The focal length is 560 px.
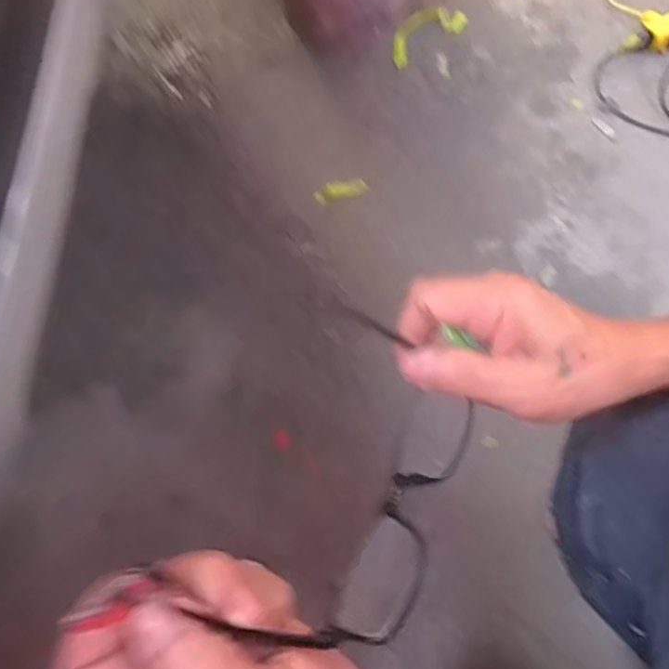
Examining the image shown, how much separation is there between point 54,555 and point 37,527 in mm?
41

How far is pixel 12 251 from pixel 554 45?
3.209ft

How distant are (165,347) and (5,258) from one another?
523 mm

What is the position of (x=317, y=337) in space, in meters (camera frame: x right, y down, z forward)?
(-0.023, 0.002, 0.833)

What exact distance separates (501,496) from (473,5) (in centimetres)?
90.8

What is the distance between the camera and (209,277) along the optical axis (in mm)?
931

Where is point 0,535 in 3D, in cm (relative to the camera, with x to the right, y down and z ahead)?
(-41.1, 24.4, 78.0)

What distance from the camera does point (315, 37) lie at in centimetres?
99.8

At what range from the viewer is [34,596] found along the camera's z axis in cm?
78.1

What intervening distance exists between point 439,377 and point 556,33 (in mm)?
974

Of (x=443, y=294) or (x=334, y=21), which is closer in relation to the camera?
(x=443, y=294)

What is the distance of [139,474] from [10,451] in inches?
17.50

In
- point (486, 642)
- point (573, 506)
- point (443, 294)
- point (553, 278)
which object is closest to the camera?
point (443, 294)

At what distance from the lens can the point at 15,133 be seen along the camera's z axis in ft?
1.185

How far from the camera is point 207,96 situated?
0.992 m

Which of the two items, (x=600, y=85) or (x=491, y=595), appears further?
(x=600, y=85)

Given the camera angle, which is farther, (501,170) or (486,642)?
(501,170)

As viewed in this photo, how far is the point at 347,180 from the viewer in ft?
3.005

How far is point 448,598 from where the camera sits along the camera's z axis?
26.51 inches

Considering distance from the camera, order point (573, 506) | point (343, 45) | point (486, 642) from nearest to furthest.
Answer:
point (573, 506) → point (486, 642) → point (343, 45)

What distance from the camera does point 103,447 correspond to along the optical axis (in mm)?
797

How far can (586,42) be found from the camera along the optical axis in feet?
3.068

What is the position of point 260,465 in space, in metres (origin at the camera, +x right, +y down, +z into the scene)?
(-0.092, 0.165, 0.763)
